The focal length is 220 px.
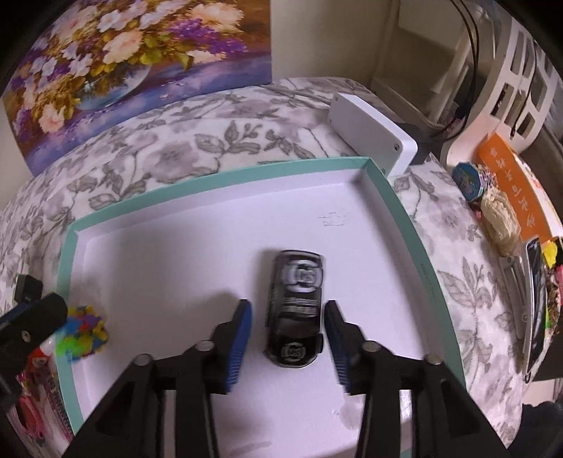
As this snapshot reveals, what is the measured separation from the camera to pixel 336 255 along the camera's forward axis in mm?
157

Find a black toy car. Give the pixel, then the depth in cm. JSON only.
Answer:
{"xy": [296, 310], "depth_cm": 11.1}

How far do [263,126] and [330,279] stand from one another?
19.2 cm

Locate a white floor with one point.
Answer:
(218, 169)

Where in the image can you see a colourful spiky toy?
(83, 333)

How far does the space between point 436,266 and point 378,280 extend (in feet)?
0.218

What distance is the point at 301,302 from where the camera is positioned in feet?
0.370

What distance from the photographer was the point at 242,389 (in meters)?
0.113

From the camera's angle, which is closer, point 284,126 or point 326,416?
point 326,416

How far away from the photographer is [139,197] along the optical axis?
5.57 inches

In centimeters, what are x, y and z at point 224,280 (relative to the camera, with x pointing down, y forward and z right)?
(2.2, 14.4, -4.2)

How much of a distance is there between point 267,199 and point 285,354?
0.392ft

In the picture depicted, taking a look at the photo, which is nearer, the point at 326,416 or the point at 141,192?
the point at 326,416

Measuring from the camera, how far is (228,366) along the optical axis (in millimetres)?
73

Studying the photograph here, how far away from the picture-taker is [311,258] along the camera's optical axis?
0.125 metres

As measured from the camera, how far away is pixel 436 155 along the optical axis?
0.241 m

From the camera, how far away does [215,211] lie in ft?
0.553

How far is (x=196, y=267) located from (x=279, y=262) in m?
0.064

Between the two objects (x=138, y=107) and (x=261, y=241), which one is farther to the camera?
(x=138, y=107)

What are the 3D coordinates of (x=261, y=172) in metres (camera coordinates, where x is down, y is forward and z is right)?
(-0.058, 0.159, -0.018)
